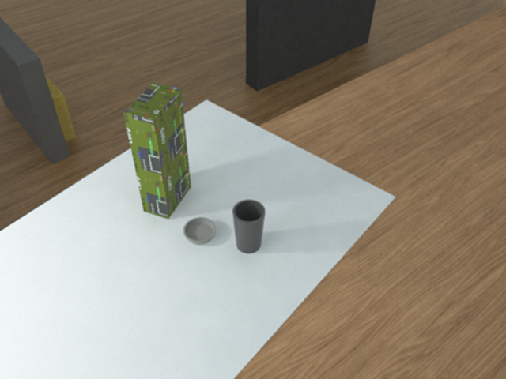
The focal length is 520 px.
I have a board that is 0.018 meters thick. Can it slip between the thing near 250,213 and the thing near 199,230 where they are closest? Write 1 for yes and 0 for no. 1
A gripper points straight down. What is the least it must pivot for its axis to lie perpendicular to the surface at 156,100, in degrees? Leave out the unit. 0
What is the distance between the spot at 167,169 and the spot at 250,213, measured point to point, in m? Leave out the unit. 0.143
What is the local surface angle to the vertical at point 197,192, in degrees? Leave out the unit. 90
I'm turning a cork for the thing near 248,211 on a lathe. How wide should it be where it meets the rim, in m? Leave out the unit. 0.041
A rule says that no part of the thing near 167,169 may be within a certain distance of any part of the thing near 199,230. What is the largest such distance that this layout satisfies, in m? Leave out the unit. 0.037
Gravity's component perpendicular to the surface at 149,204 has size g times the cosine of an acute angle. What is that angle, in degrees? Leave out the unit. 90
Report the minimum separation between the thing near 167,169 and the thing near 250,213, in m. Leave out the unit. 0.116
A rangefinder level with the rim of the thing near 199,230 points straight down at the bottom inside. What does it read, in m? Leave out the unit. 0.010
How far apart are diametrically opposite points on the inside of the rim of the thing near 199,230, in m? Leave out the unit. 0.046
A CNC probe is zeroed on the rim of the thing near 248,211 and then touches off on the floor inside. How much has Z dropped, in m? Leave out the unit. 0.073
